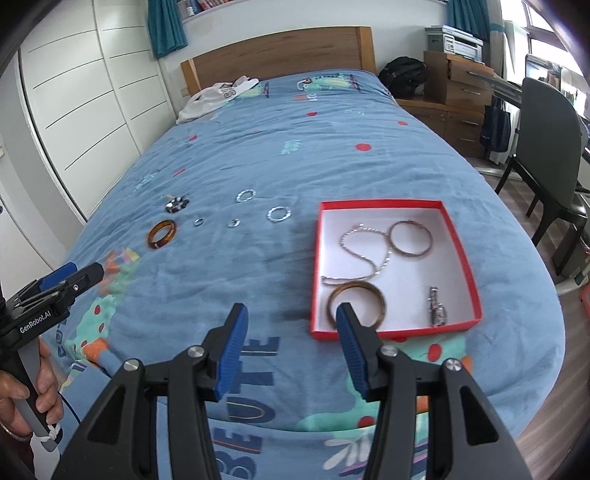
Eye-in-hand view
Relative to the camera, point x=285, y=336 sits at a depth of 25.8 centimetres.
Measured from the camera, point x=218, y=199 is 46.6 centimetres away.
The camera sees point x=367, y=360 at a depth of 7.1 centimetres.
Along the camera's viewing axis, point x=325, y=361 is 23.2 centimetres out.
